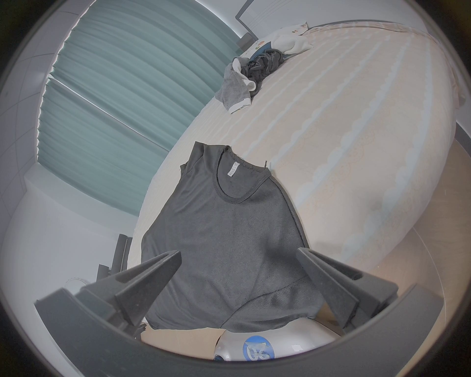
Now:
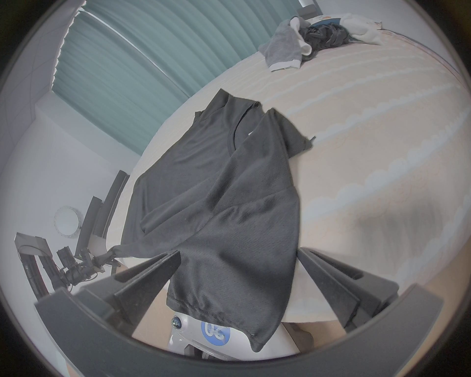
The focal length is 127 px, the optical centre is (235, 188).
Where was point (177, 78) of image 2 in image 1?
[154, 136]
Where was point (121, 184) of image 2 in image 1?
[124, 248]
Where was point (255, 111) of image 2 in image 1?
[227, 154]
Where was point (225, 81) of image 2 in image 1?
[197, 130]
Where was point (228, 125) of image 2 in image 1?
[210, 170]
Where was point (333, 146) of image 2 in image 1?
[286, 163]
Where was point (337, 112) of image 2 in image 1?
[284, 134]
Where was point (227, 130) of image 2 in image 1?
[210, 176]
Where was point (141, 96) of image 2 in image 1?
[125, 159]
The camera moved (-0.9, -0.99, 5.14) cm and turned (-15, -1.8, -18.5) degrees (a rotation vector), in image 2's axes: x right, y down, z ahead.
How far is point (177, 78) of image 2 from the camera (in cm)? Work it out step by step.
Match in image 1: (154, 136)
Lens distortion: too large to triangulate
Depth ~ 113.7 cm
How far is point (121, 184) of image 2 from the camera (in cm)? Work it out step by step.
Match in image 1: (124, 248)
Lens distortion: too large to triangulate
Depth ~ 175.8 cm
